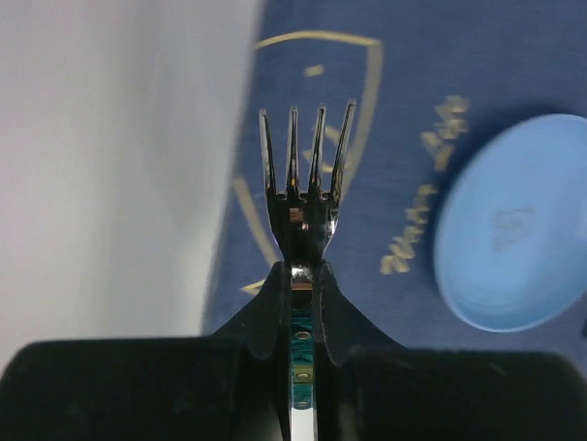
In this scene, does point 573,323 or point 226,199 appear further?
point 573,323

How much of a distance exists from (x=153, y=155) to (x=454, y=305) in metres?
0.274

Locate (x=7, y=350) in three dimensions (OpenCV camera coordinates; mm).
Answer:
(-207, 94, 274)

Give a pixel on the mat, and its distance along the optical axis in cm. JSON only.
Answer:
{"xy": [392, 77], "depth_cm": 26.3}

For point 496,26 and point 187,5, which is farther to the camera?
point 496,26

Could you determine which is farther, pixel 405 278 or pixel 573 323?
pixel 573 323

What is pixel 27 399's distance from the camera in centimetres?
3.2

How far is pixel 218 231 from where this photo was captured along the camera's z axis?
278mm

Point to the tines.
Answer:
(317, 164)

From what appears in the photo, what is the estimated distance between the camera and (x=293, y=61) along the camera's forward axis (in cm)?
24.6

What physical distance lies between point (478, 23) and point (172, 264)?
27.8 cm

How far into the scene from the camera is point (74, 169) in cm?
24.2

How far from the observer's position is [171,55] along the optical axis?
23.2 cm

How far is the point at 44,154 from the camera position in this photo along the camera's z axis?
0.235m

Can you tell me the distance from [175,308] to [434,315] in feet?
0.762

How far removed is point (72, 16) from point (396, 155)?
0.225 metres

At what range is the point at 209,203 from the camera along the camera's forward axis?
269 millimetres

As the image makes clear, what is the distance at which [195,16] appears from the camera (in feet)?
0.744

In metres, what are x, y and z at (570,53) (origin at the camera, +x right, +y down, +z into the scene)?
(0.214, -0.129, 0.287)
